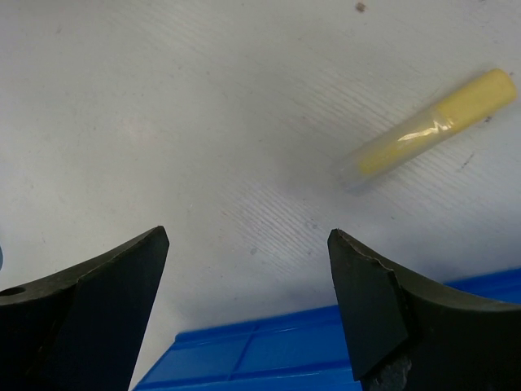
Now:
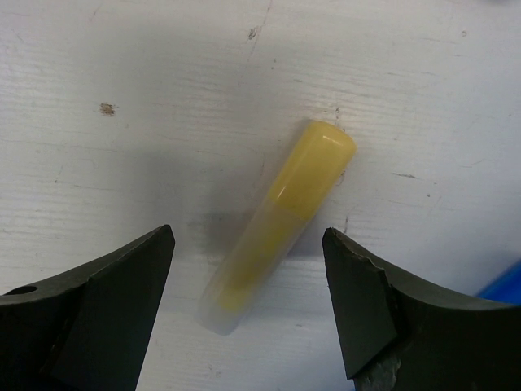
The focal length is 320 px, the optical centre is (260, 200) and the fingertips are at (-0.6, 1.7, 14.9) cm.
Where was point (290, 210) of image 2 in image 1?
[447, 118]
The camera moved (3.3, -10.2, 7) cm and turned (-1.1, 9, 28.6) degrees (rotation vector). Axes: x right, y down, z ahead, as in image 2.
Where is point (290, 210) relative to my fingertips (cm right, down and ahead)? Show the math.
Same point in image 1: (447, 118)
Lens distortion: small
With the camera's turn undone = (447, 118) rotated by (1.1, -9, -28.6) degrees = (329, 54)
Disparity in y = 54 - 210 = -156 px
Pixels from centre = 54 - 200 = -146 px
Depth = (focal length · move down - pixels from centre · move ahead) / disparity = (320 · (-10.2) - (-146) · 7) / (-156) = (-3264 - (-1022)) / (-156) = -2242 / (-156) = 14.4 cm
Right of the camera = (x - centre x) · depth / focal length = (290 - 260) · 14.4 / 320 = 1.4 cm
Down from the camera = (y - centre y) · depth / focal length = (210 - 200) · 14.4 / 320 = 0.5 cm
Offset = (right, down, depth) - fingertips = (1.4, 0.5, 14.4) - (-0.6, 1.7, 14.9) = (2.0, -1.2, -0.5) cm
Between the fingers? maybe
